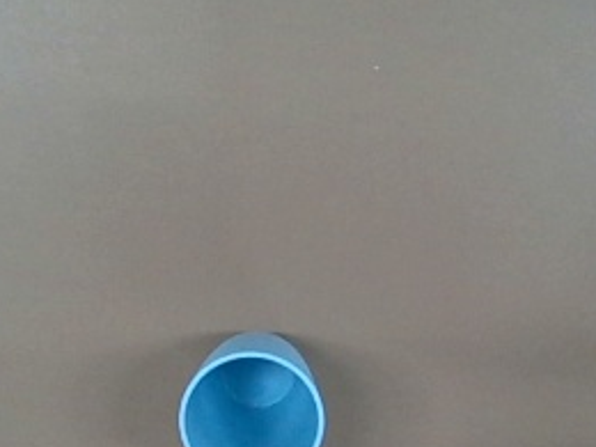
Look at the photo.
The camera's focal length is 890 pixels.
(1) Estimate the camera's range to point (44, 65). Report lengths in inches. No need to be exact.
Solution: ~22 in
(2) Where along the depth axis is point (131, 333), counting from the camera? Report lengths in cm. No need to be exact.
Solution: ~57 cm
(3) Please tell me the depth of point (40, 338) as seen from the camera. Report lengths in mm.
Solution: ~572 mm
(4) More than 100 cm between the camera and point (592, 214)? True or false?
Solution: false
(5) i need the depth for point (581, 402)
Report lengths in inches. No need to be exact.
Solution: ~23 in
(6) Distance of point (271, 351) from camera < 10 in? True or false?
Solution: false
